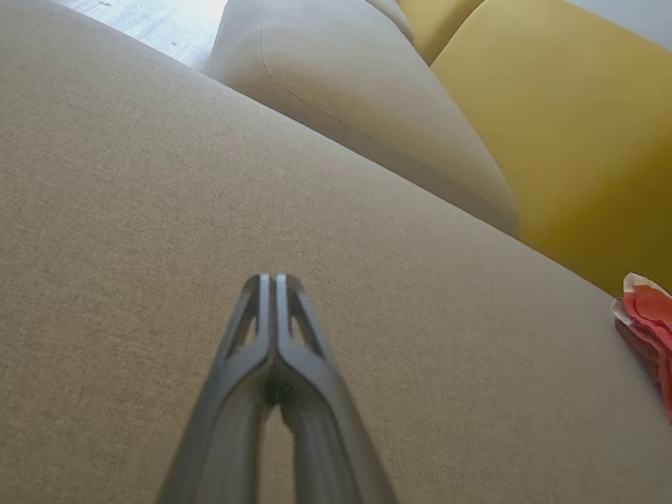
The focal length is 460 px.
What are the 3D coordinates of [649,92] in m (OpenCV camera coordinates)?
(0.527, -0.271, 0.831)

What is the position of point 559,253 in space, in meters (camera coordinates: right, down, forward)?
(0.385, 0.003, 0.851)

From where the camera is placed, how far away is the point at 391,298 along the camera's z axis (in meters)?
0.316

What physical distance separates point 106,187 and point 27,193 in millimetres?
41

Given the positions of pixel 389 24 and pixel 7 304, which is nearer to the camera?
pixel 7 304

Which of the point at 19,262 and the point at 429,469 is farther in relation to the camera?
the point at 429,469

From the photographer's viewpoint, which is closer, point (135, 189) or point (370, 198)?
point (135, 189)

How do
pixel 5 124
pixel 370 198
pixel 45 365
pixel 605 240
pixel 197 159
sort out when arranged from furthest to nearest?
pixel 605 240 → pixel 370 198 → pixel 197 159 → pixel 5 124 → pixel 45 365

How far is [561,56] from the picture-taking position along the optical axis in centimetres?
107.8

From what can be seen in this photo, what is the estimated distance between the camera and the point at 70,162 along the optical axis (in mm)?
235

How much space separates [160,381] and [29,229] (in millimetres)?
94

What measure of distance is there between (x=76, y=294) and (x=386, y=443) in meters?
0.166

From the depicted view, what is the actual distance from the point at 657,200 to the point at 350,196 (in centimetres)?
62.5

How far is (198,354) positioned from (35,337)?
2.71 inches

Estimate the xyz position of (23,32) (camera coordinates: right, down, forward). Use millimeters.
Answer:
(-234, -167, 310)

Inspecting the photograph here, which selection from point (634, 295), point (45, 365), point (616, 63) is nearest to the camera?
point (45, 365)

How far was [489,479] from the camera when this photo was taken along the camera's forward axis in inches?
10.30

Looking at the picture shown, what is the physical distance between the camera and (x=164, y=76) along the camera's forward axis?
37.5cm

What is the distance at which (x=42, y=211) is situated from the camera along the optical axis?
20.3cm

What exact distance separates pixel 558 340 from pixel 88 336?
378 mm

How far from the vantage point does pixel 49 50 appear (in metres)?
0.305

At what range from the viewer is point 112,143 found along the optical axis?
26.6cm

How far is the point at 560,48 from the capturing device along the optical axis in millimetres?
1099
